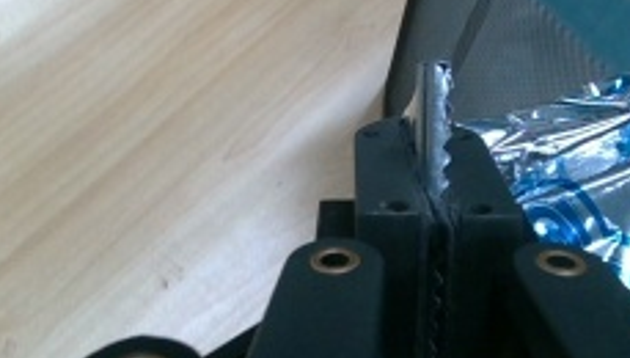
Where along the depth axis is the surface at (268,144), counting from the camera?
A: 39.7 centimeters
B: 26.0 centimeters
C: 60.7 centimeters
D: 92.8 centimeters
A: 39.7 centimeters
what depth is the surface at (441,257) at
A: 8.7 centimeters
B: 17.5 centimeters
C: 4.3 centimeters
A: 8.7 centimeters
Does the surface at (237,163) lie farther from the camera than the surface at (400,180)?
A: No
B: Yes
B: Yes
I need to know: is the surface at (97,114) nearer the camera than the surface at (609,26) is?
A: No
B: Yes
A: No
Depth to the surface at (4,128), please.
A: 38.5 centimeters
B: 12.4 centimeters
C: 21.8 centimeters
D: 67.9 centimeters
A: 38.5 centimeters
